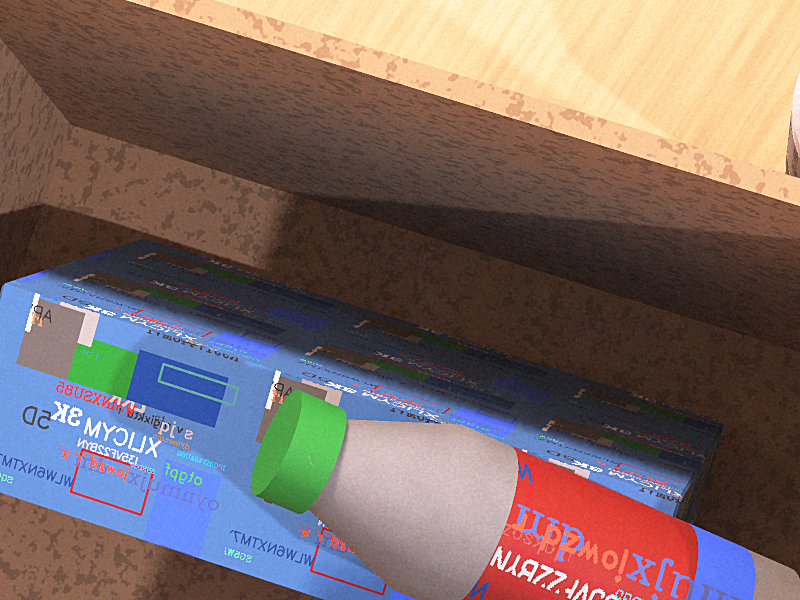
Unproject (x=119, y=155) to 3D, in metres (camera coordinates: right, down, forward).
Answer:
(-0.093, -0.048, 1.077)

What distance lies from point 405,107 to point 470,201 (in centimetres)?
10.6

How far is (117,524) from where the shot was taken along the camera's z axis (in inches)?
35.76

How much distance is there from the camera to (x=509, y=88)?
107.2 centimetres

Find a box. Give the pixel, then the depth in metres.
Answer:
(204, 375), 0.899 metres

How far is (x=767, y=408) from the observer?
1043 mm

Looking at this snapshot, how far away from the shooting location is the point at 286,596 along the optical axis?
1046 mm

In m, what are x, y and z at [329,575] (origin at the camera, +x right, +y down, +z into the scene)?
(-0.019, 0.076, 0.899)

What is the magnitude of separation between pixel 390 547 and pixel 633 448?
0.115m

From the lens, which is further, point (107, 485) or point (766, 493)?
point (766, 493)

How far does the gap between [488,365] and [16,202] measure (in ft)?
0.538

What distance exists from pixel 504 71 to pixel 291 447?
26.9 cm

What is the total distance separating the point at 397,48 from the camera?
42.45 inches

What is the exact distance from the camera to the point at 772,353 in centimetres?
104.6

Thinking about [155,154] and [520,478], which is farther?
[155,154]

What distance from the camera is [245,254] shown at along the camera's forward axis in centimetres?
106.7

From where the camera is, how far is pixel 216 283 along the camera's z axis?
1009 mm

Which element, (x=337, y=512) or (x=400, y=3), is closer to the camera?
(x=337, y=512)
